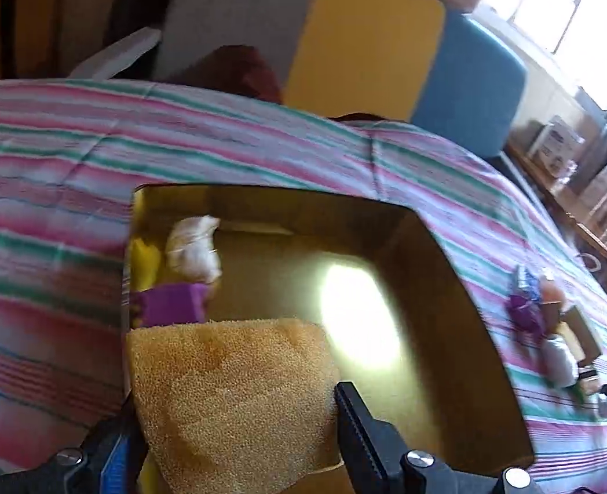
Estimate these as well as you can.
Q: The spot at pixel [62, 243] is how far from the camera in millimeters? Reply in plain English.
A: The camera depth at the spot at pixel [62, 243] is 249 mm.
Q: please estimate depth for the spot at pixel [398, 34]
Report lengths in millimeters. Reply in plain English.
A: The spot at pixel [398, 34] is at a depth of 876 mm.
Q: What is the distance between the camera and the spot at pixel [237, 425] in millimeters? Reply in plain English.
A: The range from the camera to the spot at pixel [237, 425] is 85 mm.
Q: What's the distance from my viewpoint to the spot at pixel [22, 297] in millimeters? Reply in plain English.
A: The distance between the lens and the spot at pixel [22, 297] is 202 mm.
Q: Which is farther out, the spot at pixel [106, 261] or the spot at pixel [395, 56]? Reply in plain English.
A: In this photo, of the spot at pixel [106, 261] and the spot at pixel [395, 56], the more distant one is the spot at pixel [395, 56].
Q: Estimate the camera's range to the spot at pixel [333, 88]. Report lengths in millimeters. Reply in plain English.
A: The camera is separated from the spot at pixel [333, 88] by 955 mm.
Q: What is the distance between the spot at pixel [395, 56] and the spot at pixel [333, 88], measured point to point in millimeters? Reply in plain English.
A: Taking depth into account, the spot at pixel [395, 56] and the spot at pixel [333, 88] are 214 mm apart.
